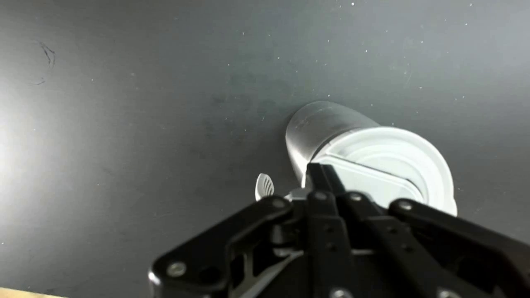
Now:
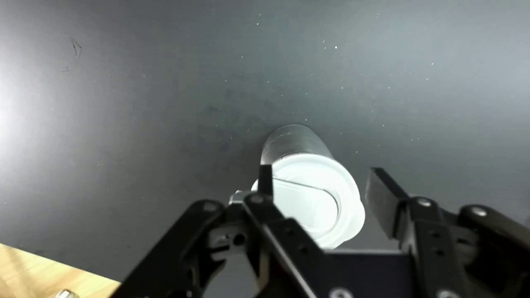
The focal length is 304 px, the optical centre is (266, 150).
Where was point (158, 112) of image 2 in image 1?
[156, 114]
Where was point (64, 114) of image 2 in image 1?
[49, 133]
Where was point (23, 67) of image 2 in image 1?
out of view
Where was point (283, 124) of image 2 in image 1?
[302, 105]
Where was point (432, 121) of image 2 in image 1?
[476, 73]
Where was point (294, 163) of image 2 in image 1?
[356, 147]
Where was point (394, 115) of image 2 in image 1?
[431, 73]
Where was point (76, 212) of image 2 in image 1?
[84, 242]
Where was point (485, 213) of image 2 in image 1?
on the gripper
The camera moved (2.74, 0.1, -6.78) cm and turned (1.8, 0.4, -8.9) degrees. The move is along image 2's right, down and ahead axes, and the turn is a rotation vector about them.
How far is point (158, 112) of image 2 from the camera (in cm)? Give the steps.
In image 1: (156, 114)
Lens distortion: small
With the camera's turn undone = (156, 114) rotated by (-1.8, -0.4, 8.9) degrees = (160, 107)
Parallax in y = 107 - 112 = -5 px, too small to triangulate
Depth by eye ~ 48.2 cm
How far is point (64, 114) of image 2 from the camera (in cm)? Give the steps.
In image 1: (49, 133)
Lens distortion: small
With the camera's turn undone = (49, 133) rotated by (-1.8, -0.4, 8.9) degrees = (51, 109)
Parallax in x = 51 - 64 = -13 px
Pixels from centre = 51 - 266 = -215 px
Depth = (focal length * move right - pixels from centre * move ahead) / parallax = (304 * 2.74 - (-215) * (-6.78)) / (-13) = (832.96 - 1457.7) / (-13) = -624.74 / (-13) = 48.1 cm
